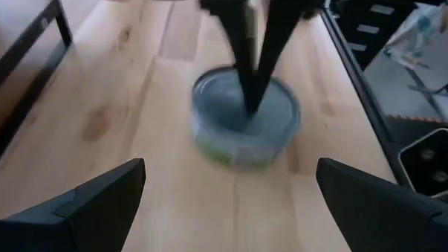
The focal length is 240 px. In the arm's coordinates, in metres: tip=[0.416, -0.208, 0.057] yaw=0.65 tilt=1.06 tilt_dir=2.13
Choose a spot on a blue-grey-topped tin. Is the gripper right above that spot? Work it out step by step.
Blue-grey-topped tin: pixel (247, 114)
Spot straight below the gripper: (211, 219)
Error right in the picture: about 0.021 m
Error up in the picture: about 0.068 m
Picture right, in the arm's axes = (cos(yaw), sin(yaw)) = (cos(0.65), sin(0.65)) = (0.796, 0.605)
Picture up, in the arm's axes = (-sin(yaw), cos(yaw)) = (-0.605, 0.796)
Move = error right * picture right + error up * picture up = 0.021 * (0.796, 0.605) + 0.068 * (-0.605, 0.796) = (-0.024, 0.067) m
Target = tip + move = (0.416, -0.208) + (-0.024, 0.067) = (0.392, -0.141) m
Length of the move = sqrt((-0.024)^2 + 0.067^2) = 0.071 m
Lined up (within 0.02 m)? 0.071 >= 0.02, so no
